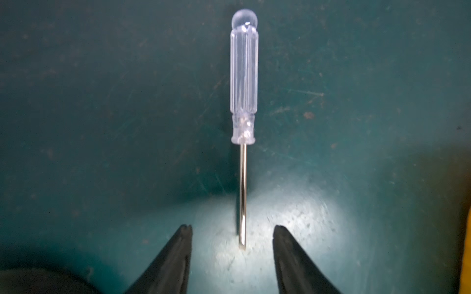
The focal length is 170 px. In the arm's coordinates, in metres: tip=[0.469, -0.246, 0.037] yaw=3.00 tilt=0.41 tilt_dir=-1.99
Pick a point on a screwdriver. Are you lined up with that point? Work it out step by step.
Screwdriver: at (244, 34)
Spot straight below the gripper: (229, 213)
Gap right in the picture: about 0.009 m
Gap up in the picture: about 0.112 m
Picture right, in the arm's axes = (cos(yaw), sin(yaw)) = (cos(3.00), sin(3.00)) = (-0.990, 0.141)
Picture up, in the arm's axes = (-sin(yaw), cos(yaw)) = (-0.141, -0.990)
Move = gap right * picture right + gap up * picture up = 0.009 * (-0.990, 0.141) + 0.112 * (-0.141, -0.990) = (-0.025, -0.110) m
New position = tip + move = (0.469, -0.246) + (-0.025, -0.110) = (0.444, -0.356) m
Length of the move = sqrt((-0.025)^2 + (-0.110)^2) = 0.113 m
Lined up (within 0.02 m)? 0.113 >= 0.02, so no
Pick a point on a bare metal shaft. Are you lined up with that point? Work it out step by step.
Bare metal shaft: at (242, 211)
Spot straight below the gripper: (229, 213)
Gap right in the picture: about 0.009 m
Gap up in the picture: about 0.004 m
Picture right, in the arm's axes = (cos(yaw), sin(yaw)) = (cos(3.00), sin(3.00)) = (-0.990, 0.141)
Picture up, in the arm's axes = (-sin(yaw), cos(yaw)) = (-0.141, -0.990)
Move = gap right * picture right + gap up * picture up = 0.009 * (-0.990, 0.141) + 0.004 * (-0.141, -0.990) = (-0.009, -0.003) m
New position = tip + move = (0.469, -0.246) + (-0.009, -0.003) = (0.460, -0.249) m
Length of the move = sqrt((-0.009)^2 + (-0.003)^2) = 0.009 m
Lined up (within 0.02 m)? 0.009 < 0.02, so yes
